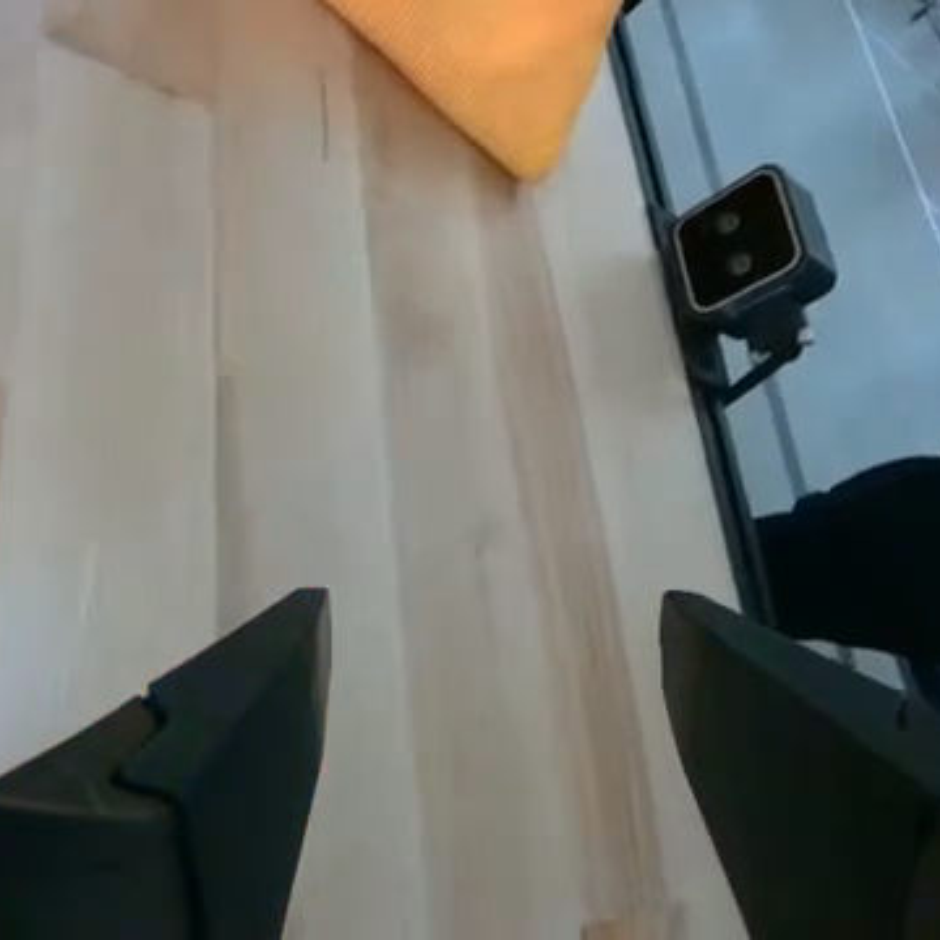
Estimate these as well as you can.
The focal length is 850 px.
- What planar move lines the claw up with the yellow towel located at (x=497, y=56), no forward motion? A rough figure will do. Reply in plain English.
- 1 inch right and 4 inches up, roughly.
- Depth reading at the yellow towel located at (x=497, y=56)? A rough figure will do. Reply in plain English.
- Somewhere near 11 inches.
